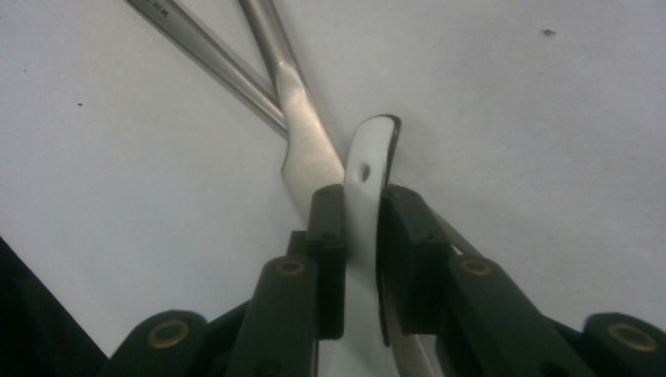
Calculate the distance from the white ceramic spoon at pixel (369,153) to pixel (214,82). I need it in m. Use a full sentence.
The distance separating the white ceramic spoon at pixel (369,153) and pixel (214,82) is roughly 0.073m.
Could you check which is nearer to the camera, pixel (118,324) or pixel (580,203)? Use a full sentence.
Of the two, pixel (118,324) and pixel (580,203), the one nearest the camera is pixel (580,203).
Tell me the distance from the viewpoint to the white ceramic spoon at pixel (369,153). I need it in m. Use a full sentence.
The white ceramic spoon at pixel (369,153) is at a depth of 0.097m.
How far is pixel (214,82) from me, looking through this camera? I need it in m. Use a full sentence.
In this image, the depth of pixel (214,82) is roughly 0.132m.
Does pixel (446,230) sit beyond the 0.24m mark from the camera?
No.
